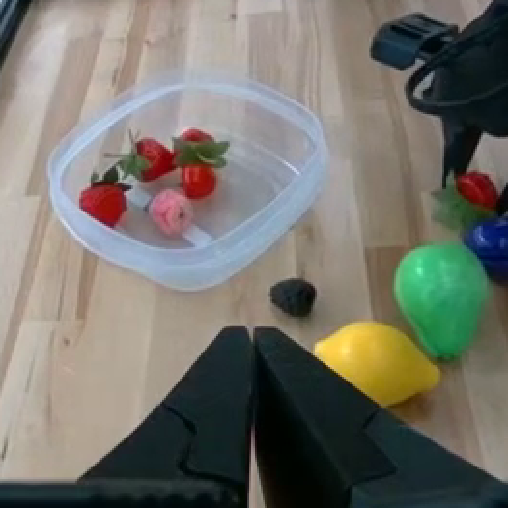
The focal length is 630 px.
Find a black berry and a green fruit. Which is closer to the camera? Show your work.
Black berry: pixel (296, 292), depth: about 38.1 cm
Green fruit: pixel (441, 286), depth: about 32.9 cm
Compare the depths: 32.9 < 38.1
Closer to the camera: green fruit
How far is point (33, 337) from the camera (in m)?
0.407
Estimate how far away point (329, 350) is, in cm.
33.5
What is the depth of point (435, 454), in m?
0.064
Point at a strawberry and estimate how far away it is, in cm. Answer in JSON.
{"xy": [103, 199], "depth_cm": 45.6}
